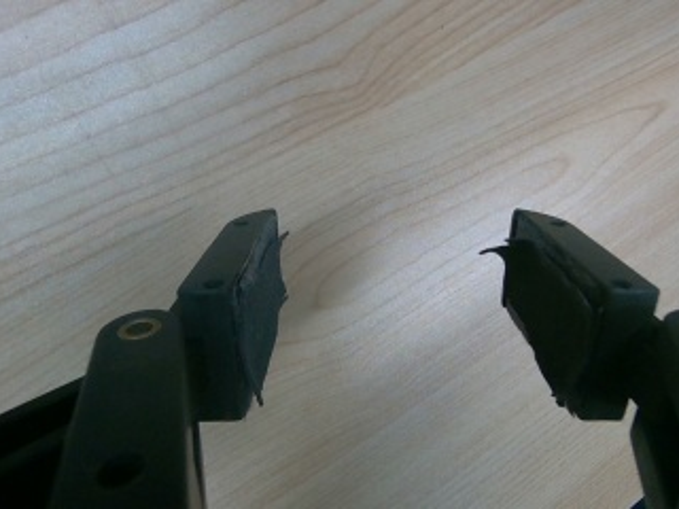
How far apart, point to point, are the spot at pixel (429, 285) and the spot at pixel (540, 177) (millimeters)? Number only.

57

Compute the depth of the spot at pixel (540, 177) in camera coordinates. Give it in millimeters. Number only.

162

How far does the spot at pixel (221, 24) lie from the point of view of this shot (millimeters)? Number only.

141

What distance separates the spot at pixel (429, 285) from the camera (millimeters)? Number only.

153

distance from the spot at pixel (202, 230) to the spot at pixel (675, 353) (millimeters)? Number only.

119

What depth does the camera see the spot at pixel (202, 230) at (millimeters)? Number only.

140

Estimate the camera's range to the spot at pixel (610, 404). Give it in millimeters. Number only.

80

